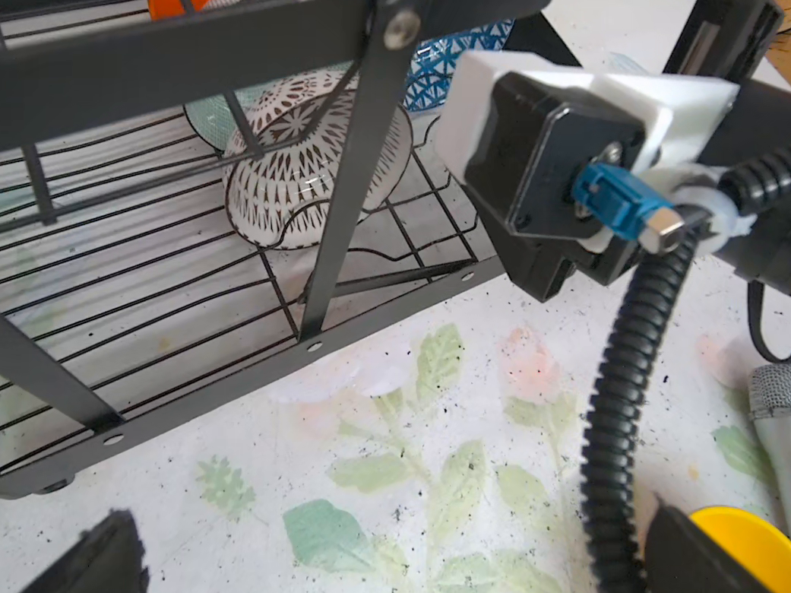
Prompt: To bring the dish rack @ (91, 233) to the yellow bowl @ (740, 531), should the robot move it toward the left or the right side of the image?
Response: Right.

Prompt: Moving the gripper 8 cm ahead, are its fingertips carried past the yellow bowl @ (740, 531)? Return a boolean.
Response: False

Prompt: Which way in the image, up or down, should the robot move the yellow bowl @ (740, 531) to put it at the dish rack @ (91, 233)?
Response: Up.

